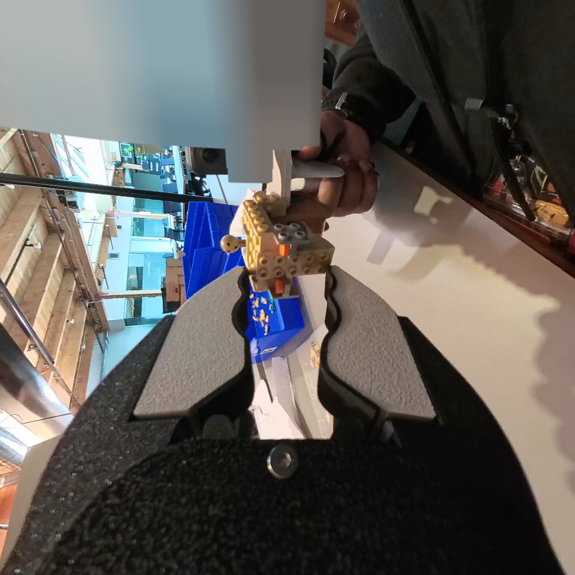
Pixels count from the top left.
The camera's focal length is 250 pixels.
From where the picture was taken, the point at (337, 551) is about 38 millimetres away.
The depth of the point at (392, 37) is 160 millimetres.
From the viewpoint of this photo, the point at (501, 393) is 193 millimetres away.
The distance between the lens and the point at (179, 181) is 3966 millimetres.
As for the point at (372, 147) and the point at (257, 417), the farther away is the point at (257, 417).
